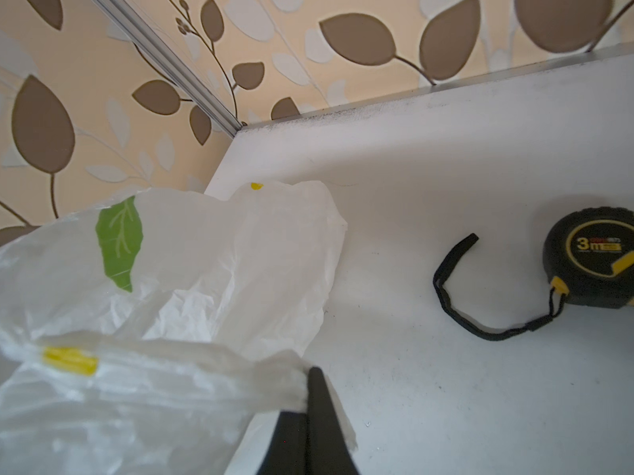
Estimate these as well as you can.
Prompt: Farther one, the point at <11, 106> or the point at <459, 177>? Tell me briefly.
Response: The point at <11, 106>, it's more distant.

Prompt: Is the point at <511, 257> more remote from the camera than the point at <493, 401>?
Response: yes

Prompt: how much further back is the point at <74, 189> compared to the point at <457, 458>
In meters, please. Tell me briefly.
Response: The point at <74, 189> is farther by 0.296 meters.

